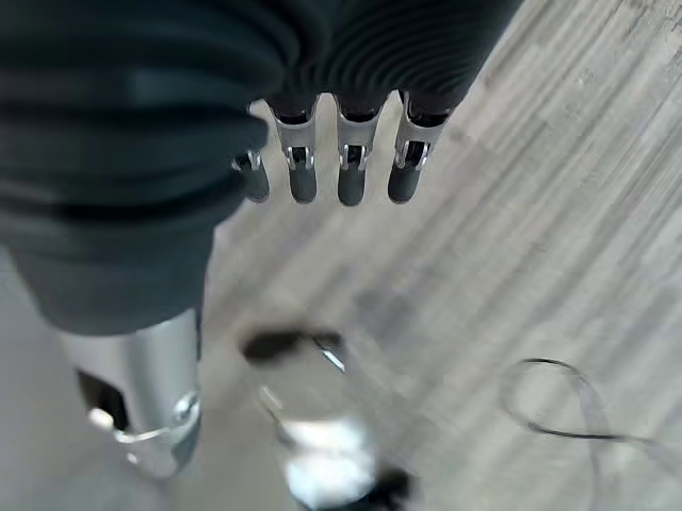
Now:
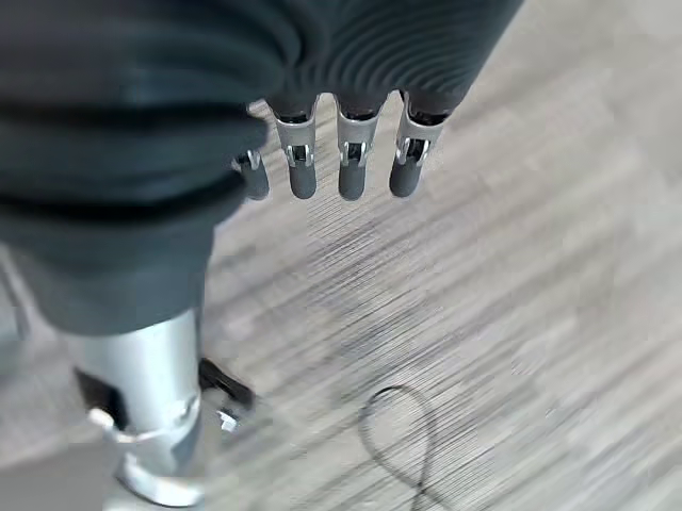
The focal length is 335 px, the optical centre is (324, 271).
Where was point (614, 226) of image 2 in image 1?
out of view
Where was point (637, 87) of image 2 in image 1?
out of view
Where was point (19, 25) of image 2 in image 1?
on the gripper
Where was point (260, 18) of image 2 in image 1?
on the gripper
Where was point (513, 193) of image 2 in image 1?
[603, 102]
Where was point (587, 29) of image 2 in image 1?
out of view
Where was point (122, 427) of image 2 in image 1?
on the gripper
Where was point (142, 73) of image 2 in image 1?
on the gripper
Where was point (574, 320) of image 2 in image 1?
out of view
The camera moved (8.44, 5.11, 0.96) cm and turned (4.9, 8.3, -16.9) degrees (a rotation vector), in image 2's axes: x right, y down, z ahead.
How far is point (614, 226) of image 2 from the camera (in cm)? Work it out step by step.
In image 1: out of view, so can't triangulate
Depth by eye ≈ 66.3 cm
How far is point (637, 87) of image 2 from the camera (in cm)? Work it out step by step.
In image 1: out of view, so can't triangulate
Depth by eye ≈ 69.7 cm
